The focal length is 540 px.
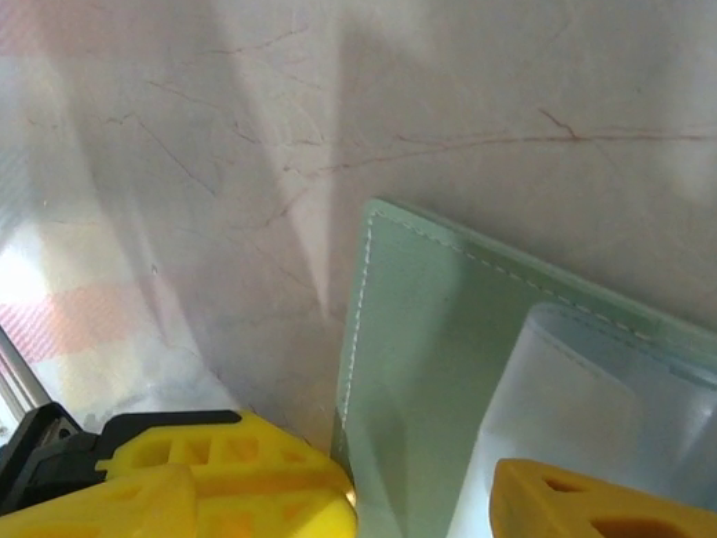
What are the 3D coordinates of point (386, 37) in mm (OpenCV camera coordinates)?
(6, -47, 113)

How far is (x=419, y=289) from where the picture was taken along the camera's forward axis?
0.392 feet

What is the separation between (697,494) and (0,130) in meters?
0.403

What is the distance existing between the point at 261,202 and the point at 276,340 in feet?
0.137

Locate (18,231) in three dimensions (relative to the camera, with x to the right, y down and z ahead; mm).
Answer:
(-236, -26, 364)

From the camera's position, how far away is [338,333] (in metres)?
0.143

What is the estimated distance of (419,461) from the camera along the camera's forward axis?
129 millimetres

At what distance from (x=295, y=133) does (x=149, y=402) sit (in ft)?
0.559

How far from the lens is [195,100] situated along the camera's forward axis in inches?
6.66

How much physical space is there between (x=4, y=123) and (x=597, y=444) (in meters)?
0.378

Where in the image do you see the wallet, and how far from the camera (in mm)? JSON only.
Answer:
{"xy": [429, 355], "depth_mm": 121}

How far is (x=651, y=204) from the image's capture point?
0.085m

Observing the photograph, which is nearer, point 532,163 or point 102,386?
point 532,163

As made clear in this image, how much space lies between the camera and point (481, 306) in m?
0.108

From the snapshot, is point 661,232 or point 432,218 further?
point 432,218

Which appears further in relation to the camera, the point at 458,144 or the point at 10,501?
the point at 10,501

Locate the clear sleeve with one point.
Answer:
(560, 396)

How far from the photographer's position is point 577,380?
9.2 centimetres

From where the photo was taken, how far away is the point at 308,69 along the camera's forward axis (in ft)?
0.430
